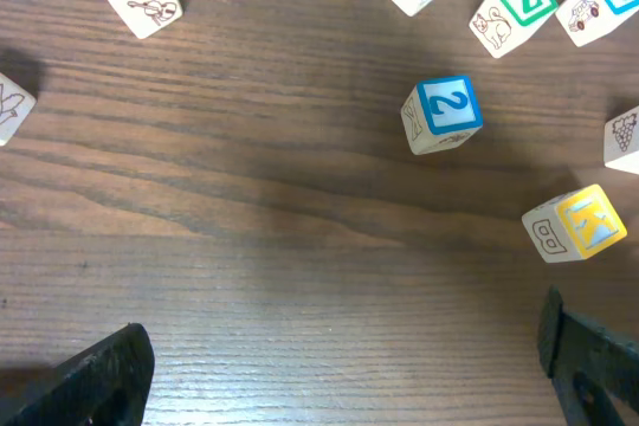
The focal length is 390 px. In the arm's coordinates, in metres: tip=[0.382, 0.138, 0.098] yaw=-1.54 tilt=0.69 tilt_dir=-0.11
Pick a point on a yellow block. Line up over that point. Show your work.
Yellow block: pixel (594, 226)
Spot straight below the gripper: (314, 330)
Gap right in the picture ~ 0.137 m
Gap up in the picture ~ 0.051 m
Picture right, in the arm's axes = (cos(yaw), sin(yaw)) = (cos(-1.54), sin(-1.54)) = (0.031, -1.000)
Picture up, in the arm's axes = (-sin(yaw), cos(yaw)) = (1.000, 0.031)
Move = gap right * picture right + gap up * picture up = 0.137 * (0.031, -1.000) + 0.051 * (1.000, 0.031) = (0.055, -0.135) m
Goal = tip + move = (0.382, 0.138) + (0.055, -0.135) = (0.437, 0.003) m
Length of the move = sqrt(0.055**2 + (-0.135)**2) = 0.146 m
Lined up already (within 0.02 m)? 0.146 >= 0.02, so no
